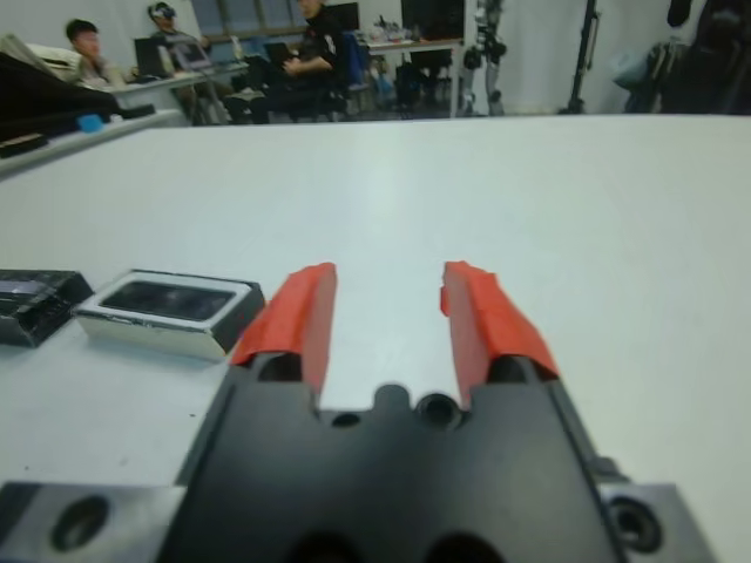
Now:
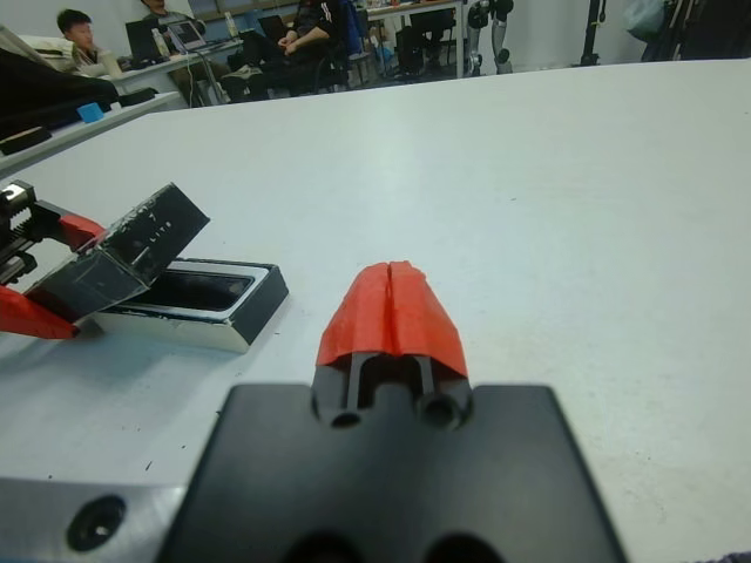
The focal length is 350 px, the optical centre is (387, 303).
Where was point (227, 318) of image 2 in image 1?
[207, 328]
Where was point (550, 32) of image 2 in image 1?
[540, 76]
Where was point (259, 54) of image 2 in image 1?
[263, 78]
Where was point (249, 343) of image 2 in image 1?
[226, 352]
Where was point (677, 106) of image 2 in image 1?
[640, 155]
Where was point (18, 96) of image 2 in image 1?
[20, 102]
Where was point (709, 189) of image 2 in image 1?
[658, 233]
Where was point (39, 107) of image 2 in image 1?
[40, 114]
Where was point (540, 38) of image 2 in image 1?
[530, 81]
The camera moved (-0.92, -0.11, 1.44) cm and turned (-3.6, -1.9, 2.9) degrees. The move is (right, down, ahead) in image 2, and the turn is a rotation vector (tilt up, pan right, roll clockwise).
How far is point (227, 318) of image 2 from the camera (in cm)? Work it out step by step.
In image 1: (207, 328)
Lens distortion: small
Corrected for the turn = (207, 328) rotated by (3.6, 1.9, -2.9) degrees = (223, 314)
Parallax in x = 223 - 227 = -4 px, too small to triangulate
Estimated depth ≈ 16.8 cm
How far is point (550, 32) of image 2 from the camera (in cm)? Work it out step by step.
In image 1: (540, 76)
Lens distortion: small
Corrected for the turn = (540, 76) rotated by (3.6, 1.9, -2.9) degrees = (548, 31)
Parallax in x = 548 - 550 = -2 px, too small to triangulate
Estimated depth ≈ 217.5 cm
